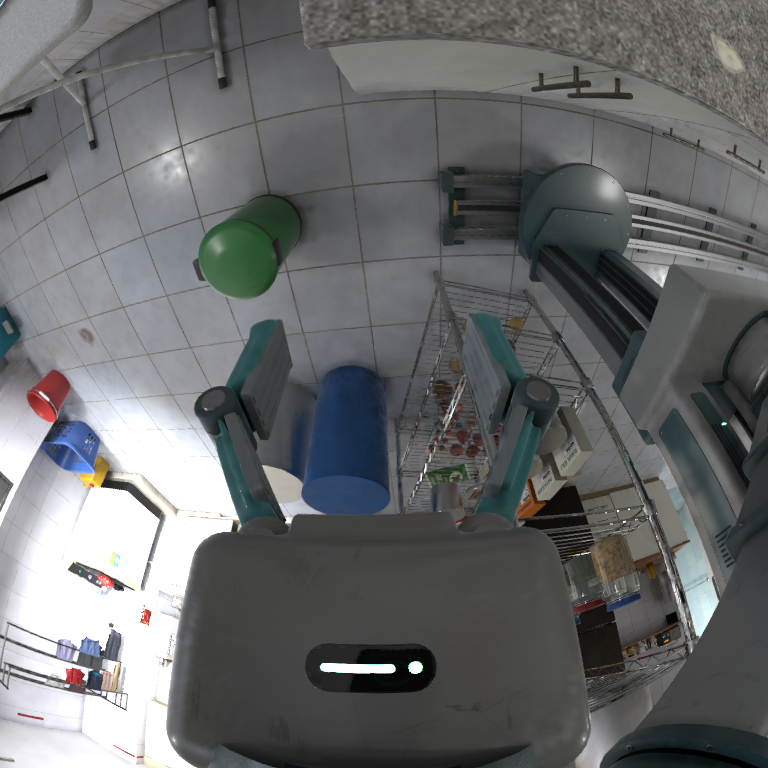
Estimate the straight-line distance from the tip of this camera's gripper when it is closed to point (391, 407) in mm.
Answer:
1662

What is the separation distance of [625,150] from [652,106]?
2.143 feet

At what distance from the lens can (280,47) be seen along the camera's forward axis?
0.674 m

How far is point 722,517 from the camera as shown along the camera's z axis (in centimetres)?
26.8

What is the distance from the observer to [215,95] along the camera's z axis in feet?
2.497

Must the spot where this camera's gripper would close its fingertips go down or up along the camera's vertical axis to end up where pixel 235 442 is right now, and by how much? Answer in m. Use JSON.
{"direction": "down", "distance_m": 0.030}

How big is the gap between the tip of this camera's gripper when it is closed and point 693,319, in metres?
0.477

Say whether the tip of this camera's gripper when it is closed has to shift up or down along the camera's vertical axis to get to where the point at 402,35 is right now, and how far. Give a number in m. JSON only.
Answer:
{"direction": "up", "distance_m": 0.337}

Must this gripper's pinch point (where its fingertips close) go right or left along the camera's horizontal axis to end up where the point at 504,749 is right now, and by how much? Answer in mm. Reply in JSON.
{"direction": "right", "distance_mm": 20}

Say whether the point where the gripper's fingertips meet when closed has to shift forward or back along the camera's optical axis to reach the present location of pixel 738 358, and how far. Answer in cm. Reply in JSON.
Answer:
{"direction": "forward", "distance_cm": 20.4}

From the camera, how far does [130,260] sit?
1.148 m

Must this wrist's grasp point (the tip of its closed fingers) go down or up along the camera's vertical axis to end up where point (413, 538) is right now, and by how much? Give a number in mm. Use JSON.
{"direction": "down", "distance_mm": 41}

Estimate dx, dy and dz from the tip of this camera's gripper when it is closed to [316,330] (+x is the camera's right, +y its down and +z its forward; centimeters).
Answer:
(-29.1, -21.9, 131.9)

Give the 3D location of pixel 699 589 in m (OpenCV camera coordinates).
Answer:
(4.455, 2.902, 2.683)

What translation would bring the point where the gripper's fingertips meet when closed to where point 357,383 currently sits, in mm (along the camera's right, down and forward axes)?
(-114, 11, 1367)

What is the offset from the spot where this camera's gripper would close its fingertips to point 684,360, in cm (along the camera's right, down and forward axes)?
(45.3, -2.1, 23.5)

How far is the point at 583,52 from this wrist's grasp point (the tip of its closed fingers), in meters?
0.423

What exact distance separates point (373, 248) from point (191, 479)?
2.261 metres

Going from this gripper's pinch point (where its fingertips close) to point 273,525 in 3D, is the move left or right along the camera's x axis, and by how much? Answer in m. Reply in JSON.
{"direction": "left", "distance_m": 0.021}

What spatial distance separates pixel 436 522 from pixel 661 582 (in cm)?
372.5
